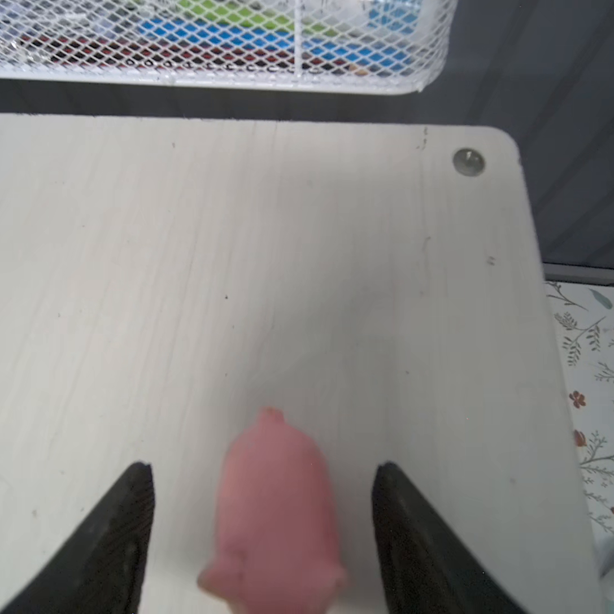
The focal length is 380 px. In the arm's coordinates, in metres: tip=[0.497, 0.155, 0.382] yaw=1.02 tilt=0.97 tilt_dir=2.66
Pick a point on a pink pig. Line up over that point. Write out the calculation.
Pink pig: pixel (274, 570)
Where the gripper would land: (260, 483)
Gap right in the image ~ 0.004 m
Gap up in the image ~ -0.015 m
Image right, in the arm's axes = (cos(yaw), sin(yaw)) = (cos(1.02), sin(1.02)) = (0.523, 0.852)
Image up, in the arm's axes = (-sin(yaw), cos(yaw)) = (-0.852, 0.523)
Move = gap right * image right + gap up * image up = 0.004 * (0.523, 0.852) + (-0.015) * (-0.852, 0.523) = (0.015, -0.004) m
Goal = tip + move = (0.497, 0.155) + (0.015, -0.004) = (0.512, 0.151) m
Length of the move = sqrt(0.015**2 + (-0.004)**2) = 0.016 m
Lined up to begin with (within 0.02 m)? 0.016 < 0.02, so yes
